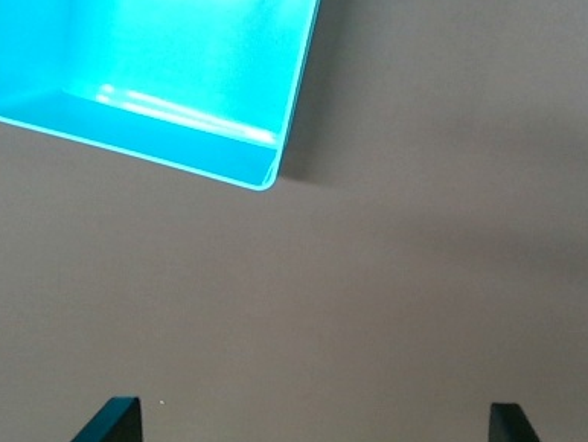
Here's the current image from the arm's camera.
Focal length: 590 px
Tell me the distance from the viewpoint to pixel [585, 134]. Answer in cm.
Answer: 51.6 cm
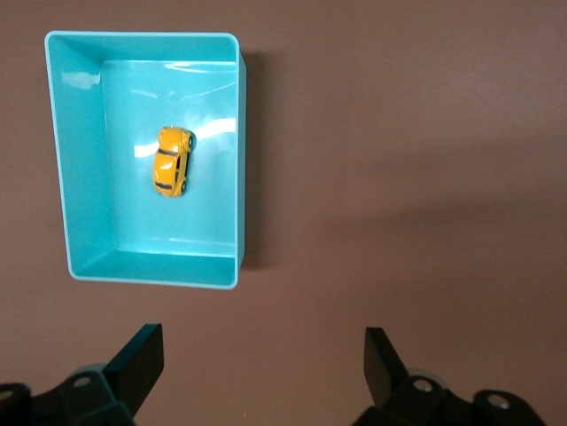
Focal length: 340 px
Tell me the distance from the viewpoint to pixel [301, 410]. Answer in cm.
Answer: 60.8 cm
